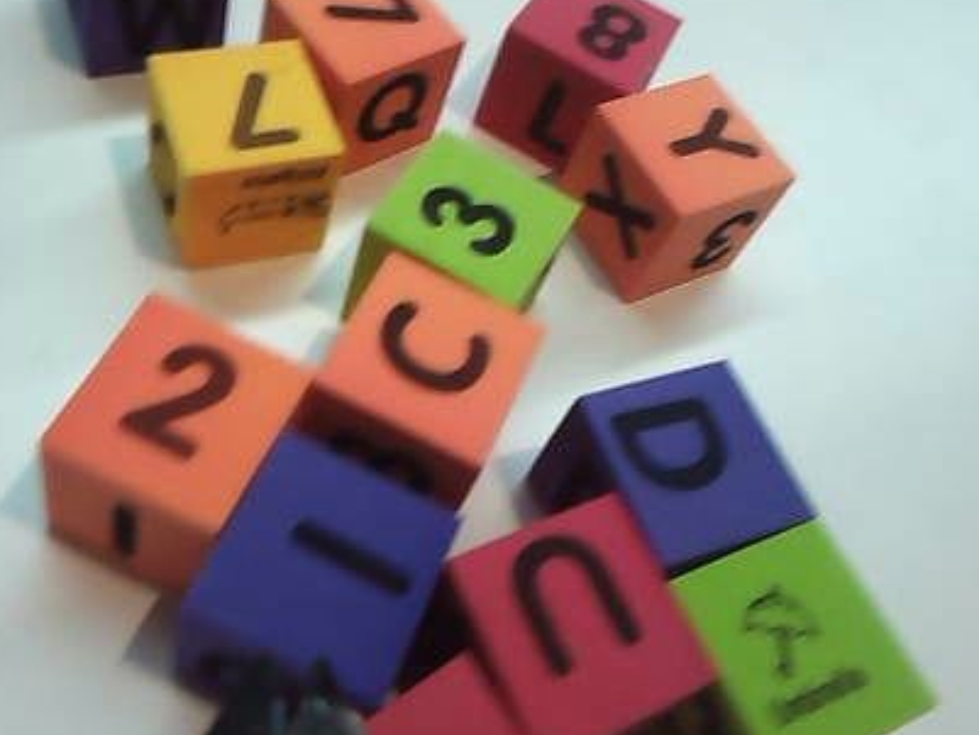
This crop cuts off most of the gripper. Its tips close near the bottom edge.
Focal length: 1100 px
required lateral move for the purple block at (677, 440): Right
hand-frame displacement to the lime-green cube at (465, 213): Right: 3 cm / down: 7 cm / forward: 23 cm
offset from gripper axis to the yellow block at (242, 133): Left: 4 cm / down: 5 cm
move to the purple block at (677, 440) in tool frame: Right: 8 cm / down: 11 cm / forward: 18 cm
